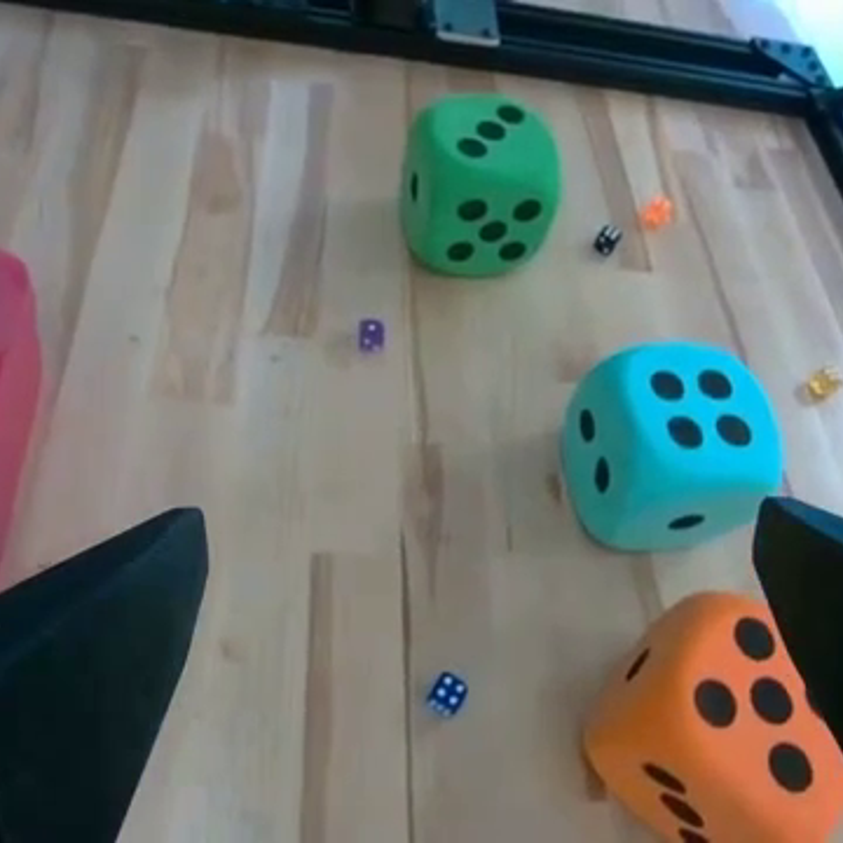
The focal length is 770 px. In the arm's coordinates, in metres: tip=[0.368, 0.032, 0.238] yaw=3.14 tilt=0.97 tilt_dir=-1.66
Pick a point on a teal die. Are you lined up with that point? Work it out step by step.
Teal die: at (673, 453)
Where the gripper would land if lowered straight down: (374, 806)
Error right in the picture ≈ 0.121 m
Error up in the picture ≈ 0.132 m
Picture right, in the arm's axes = (cos(yaw), sin(yaw)) = (cos(3.14), sin(3.14)) = (-1.000, 0.002)
Picture up, in the arm's axes = (-sin(yaw), cos(yaw)) = (-0.002, -1.000)
Move = error right · picture right + error up · picture up = 0.121 · (-1.000, 0.002) + 0.132 · (-0.002, -1.000) = (-0.121, -0.132) m
Goal = tip + move = (0.368, 0.032) + (-0.121, -0.132) = (0.247, -0.100) m
Length of the move = √((-0.121)² + (-0.132)²) = 0.179 m
Lined up (within 0.02 m)? 0.179 ≥ 0.02, so no
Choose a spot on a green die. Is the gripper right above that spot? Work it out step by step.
Green die: at (481, 183)
Where the gripper would land if lowered straight down: (374, 806)
Error right in the picture ≈ 0.042 m
Error up in the picture ≈ 0.297 m
Picture right, in the arm's axes = (cos(yaw), sin(yaw)) = (cos(3.14), sin(3.14)) = (-1.000, 0.002)
Picture up, in the arm's axes = (-sin(yaw), cos(yaw)) = (-0.002, -1.000)
Move = error right · picture right + error up · picture up = 0.042 · (-1.000, 0.002) + 0.297 · (-0.002, -1.000) = (-0.043, -0.297) m
Goal = tip + move = (0.368, 0.032) + (-0.043, -0.297) = (0.325, -0.265) m
Length of the move = √((-0.043)² + (-0.297)²) = 0.300 m
Lined up (within 0.02 m)? 0.300 ≥ 0.02, so no
